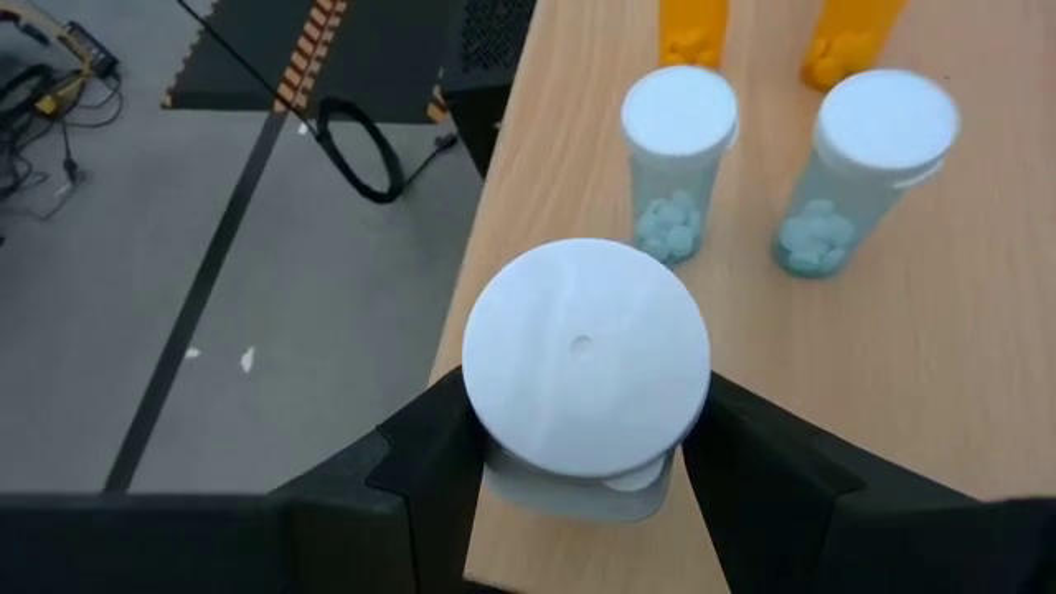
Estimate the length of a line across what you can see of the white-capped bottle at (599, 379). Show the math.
Real span ≈ 3.7 cm
Endpoints: (464, 379), (710, 379)
Span in pixels = 710 − 464 = 246 px
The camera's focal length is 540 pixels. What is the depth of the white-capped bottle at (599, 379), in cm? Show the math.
Distance = focal length × real span ÷ span in pixels = 540 × 3.7 ÷ 246 = 8.1 cm
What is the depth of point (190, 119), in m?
1.706
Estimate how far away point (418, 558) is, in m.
0.064
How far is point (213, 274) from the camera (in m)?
1.454
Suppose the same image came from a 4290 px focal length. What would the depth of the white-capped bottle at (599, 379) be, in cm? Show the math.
Distance = focal length × real span ÷ span in pixels = 4290 × 3.7 ÷ 246 = 64.5 cm
